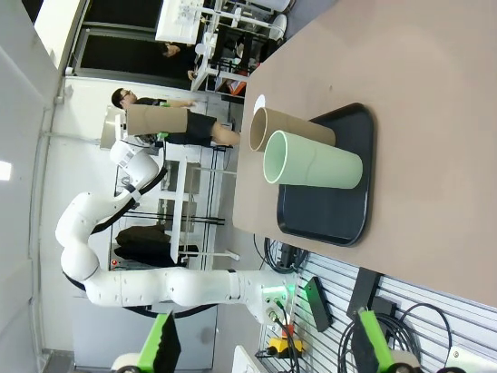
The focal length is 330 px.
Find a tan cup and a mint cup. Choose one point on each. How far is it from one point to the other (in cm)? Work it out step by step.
Tan cup: pixel (267, 122), depth ≈ 55.7 cm
Mint cup: pixel (301, 161), depth ≈ 48.5 cm
Gap in the image plane ≈ 9.8 cm
Depth gap = 55.7 - 48.5 = 7.2 cm
Total distance = √(gap in the image plane² + depth gap²) = √(9.8² + 7.2²) = 12.2 cm
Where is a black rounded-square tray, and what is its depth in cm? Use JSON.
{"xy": [329, 215], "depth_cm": 63.1}
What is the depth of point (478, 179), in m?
0.33
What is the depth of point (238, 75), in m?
3.07
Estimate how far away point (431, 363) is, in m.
0.51
